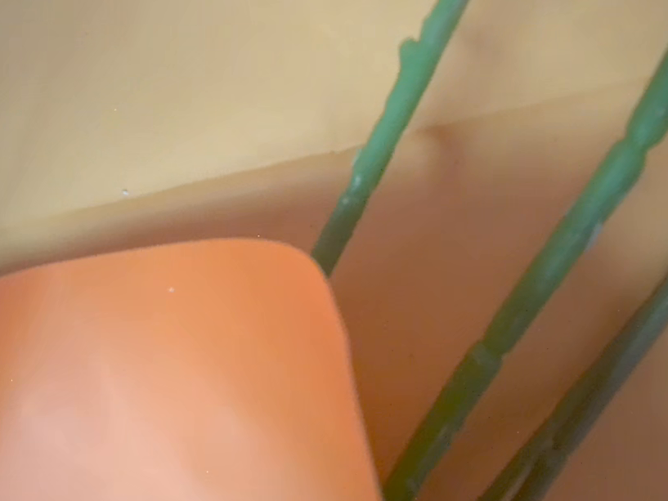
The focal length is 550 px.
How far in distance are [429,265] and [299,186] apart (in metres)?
0.031

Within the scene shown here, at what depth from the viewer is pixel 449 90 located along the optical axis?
0.106 metres

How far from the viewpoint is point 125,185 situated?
13.1 cm

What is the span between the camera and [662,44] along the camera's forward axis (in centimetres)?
9.2

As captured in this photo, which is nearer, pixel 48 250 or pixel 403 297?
pixel 403 297

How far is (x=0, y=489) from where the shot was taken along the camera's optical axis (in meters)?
0.133

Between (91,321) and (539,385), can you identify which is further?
(91,321)

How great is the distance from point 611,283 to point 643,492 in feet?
0.118

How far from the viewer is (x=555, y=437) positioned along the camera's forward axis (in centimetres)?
9.8

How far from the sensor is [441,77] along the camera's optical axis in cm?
10.6

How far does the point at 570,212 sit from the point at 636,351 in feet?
0.087

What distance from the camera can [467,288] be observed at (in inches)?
4.13

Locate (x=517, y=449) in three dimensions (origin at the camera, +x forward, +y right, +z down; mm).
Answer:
(101, 35, 36)

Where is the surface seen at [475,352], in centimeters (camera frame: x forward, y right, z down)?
(10.4, 2.8, 1.9)

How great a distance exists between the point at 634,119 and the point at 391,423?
7.1 centimetres

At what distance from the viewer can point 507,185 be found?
4.01 inches

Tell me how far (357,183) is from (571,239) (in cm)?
4.3

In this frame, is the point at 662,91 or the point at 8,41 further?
the point at 8,41

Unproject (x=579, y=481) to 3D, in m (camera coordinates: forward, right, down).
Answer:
(0.097, 0.046, 0.040)

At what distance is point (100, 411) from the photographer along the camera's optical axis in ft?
0.402

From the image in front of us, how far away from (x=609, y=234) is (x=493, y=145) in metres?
0.026
